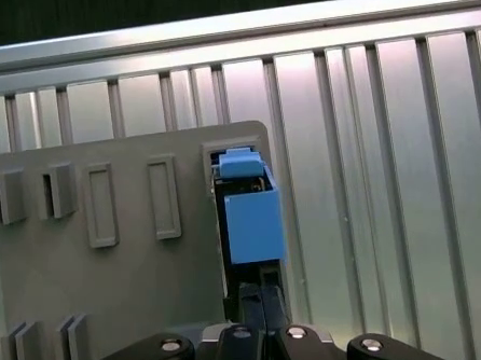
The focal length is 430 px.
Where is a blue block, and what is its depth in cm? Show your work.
Position in the image: (252, 212)
Endpoints: (227, 218), (281, 211)
Span in pixels = sqrt((281 - 227)^2 + (218 - 211)^2) = 54 px
Real span: about 2.1 cm
Distance = focal length * real span / span in pixels = 430 * 2.1 / 54 = 16.7 cm
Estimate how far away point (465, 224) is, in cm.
32.1
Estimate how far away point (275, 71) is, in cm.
32.7
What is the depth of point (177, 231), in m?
0.30
